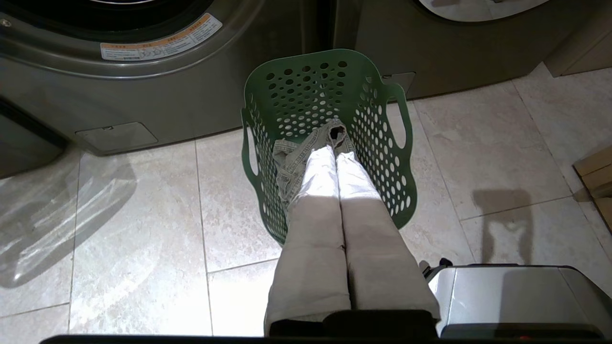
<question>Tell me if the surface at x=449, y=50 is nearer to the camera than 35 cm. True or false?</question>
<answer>False</answer>
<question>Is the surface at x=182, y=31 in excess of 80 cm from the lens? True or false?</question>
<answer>False</answer>
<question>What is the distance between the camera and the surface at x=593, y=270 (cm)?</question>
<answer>78.1</answer>
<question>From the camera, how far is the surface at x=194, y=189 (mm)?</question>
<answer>874</answer>
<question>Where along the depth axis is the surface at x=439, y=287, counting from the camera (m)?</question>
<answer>0.538</answer>
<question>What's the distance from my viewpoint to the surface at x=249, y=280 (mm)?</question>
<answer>779</answer>
